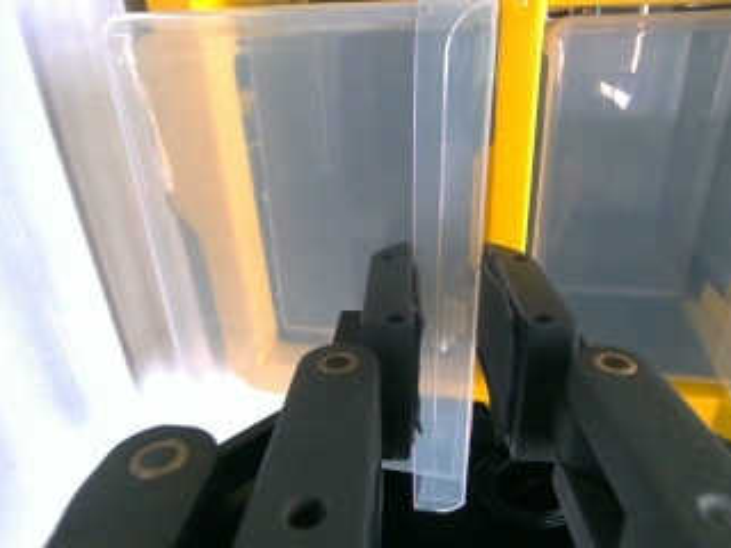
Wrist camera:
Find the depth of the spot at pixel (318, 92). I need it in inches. 6.0 inches.
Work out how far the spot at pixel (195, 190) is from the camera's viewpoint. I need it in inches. The spot at pixel (195, 190) sits about 6.7 inches away.
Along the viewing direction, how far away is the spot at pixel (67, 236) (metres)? Around 0.121 metres.
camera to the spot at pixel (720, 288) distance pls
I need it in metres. 0.179 metres.
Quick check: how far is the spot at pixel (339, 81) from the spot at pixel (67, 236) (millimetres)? Somewhere around 83 millimetres.
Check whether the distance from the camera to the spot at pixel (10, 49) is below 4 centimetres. nope
